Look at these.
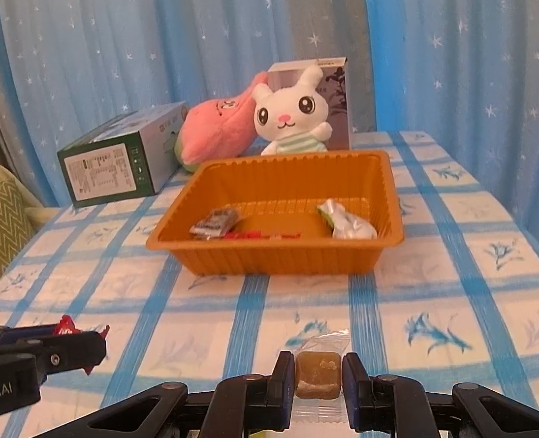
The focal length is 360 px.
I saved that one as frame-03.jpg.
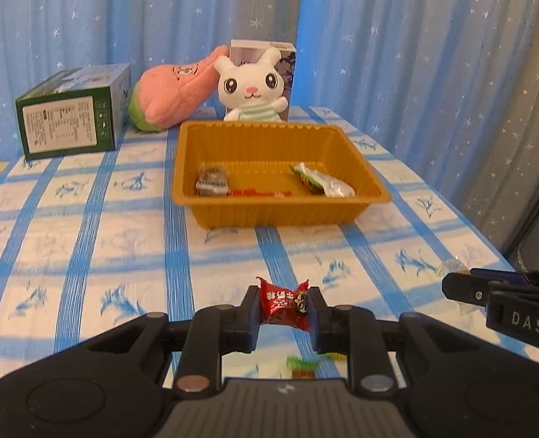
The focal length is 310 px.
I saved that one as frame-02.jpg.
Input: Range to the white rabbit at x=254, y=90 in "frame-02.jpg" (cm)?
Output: That's 52.7 cm.
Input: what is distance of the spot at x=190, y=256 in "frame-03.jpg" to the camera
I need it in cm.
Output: 40.5 cm, roughly.
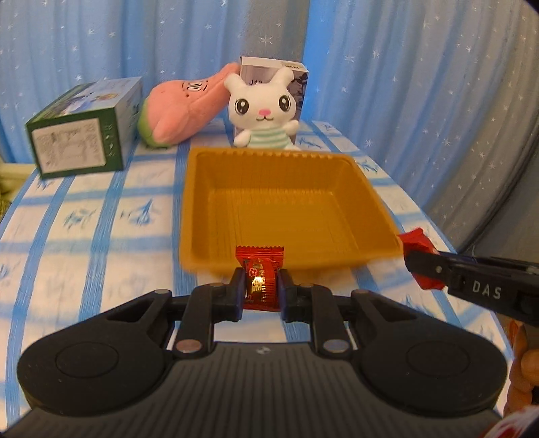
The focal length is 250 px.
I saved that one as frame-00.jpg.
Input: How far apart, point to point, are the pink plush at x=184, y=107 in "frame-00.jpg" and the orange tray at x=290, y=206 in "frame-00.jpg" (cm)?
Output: My estimate is 27.3 cm.
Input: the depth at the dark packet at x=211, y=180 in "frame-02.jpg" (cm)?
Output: Looks like 41.2 cm.
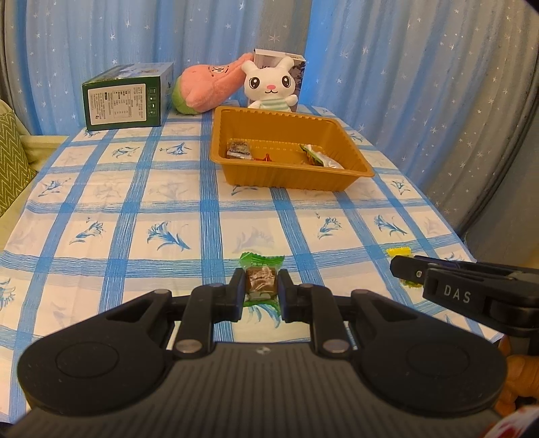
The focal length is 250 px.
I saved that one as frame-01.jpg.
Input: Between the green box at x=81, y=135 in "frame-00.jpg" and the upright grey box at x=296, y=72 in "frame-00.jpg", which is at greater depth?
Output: The upright grey box is the farther one.
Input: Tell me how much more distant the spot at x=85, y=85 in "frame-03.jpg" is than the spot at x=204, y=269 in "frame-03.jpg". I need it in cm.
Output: The spot at x=85, y=85 in "frame-03.jpg" is farther by 63.5 cm.
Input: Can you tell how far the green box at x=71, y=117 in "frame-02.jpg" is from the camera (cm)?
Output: It's about 46.4 cm away.
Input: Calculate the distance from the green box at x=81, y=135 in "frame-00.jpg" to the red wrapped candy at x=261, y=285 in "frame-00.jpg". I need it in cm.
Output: ~41.5 cm
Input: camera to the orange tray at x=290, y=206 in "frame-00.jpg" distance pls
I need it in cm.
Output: Its depth is about 39.7 cm.
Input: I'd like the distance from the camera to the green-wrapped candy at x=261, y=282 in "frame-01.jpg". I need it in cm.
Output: I'd estimate 13.6 cm.
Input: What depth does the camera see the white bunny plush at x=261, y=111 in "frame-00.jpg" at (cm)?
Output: About 40.4 cm.
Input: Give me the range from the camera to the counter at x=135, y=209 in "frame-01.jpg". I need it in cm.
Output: That's 33.7 cm.
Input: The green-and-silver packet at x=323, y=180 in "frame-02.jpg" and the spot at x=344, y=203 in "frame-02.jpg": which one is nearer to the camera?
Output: Should be the spot at x=344, y=203 in "frame-02.jpg".
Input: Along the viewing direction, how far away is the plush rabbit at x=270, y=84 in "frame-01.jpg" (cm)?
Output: The camera is 52.6 cm from the plush rabbit at x=270, y=84 in "frame-01.jpg".
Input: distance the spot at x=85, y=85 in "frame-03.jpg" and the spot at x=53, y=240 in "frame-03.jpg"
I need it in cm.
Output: roughly 70.0 cm
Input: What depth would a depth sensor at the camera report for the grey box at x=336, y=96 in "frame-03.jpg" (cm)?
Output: Close to 59.9 cm.
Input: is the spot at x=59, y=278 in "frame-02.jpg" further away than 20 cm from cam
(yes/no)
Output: yes
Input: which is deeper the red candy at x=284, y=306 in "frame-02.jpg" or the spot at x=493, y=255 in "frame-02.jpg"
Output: Probably the spot at x=493, y=255 in "frame-02.jpg".
